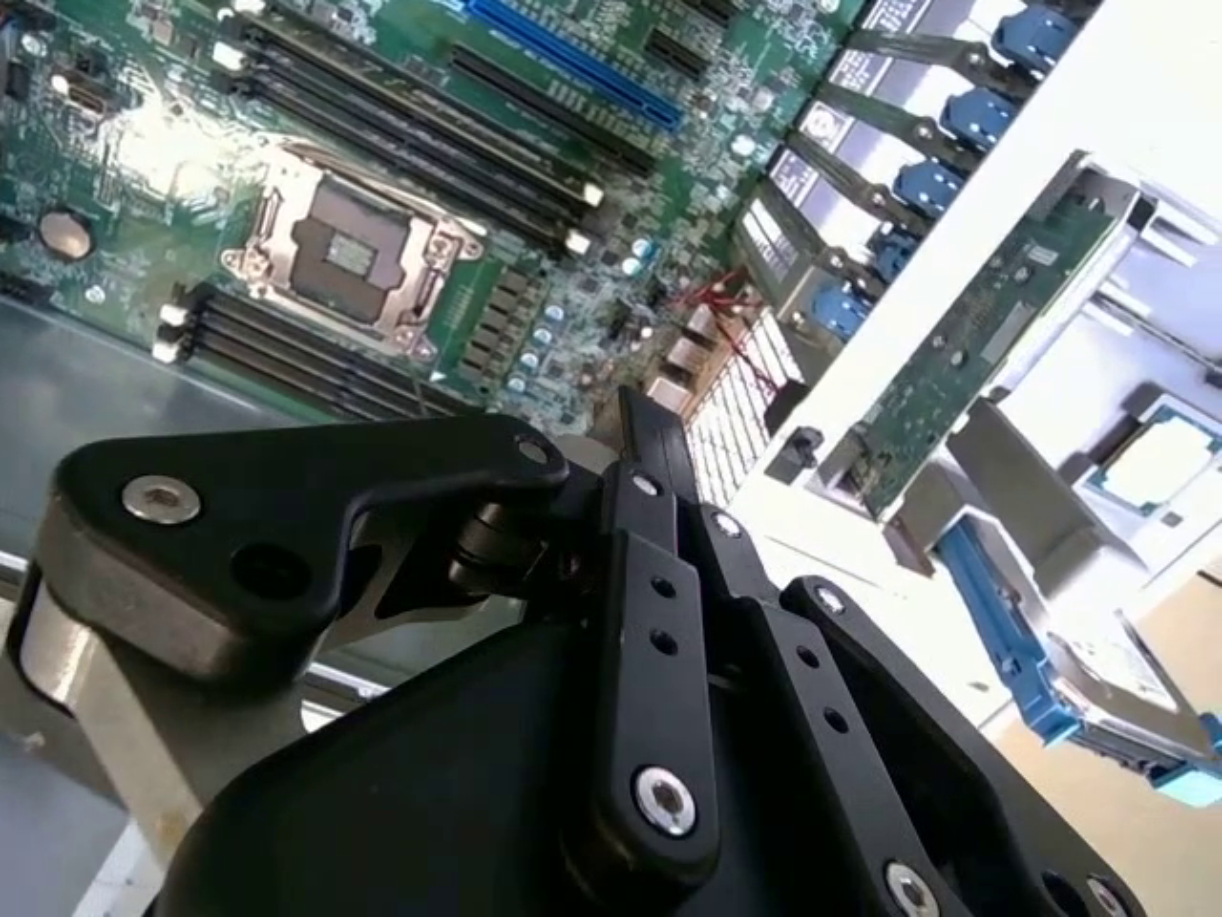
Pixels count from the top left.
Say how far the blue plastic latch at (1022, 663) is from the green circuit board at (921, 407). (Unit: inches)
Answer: Approx. 4.5in
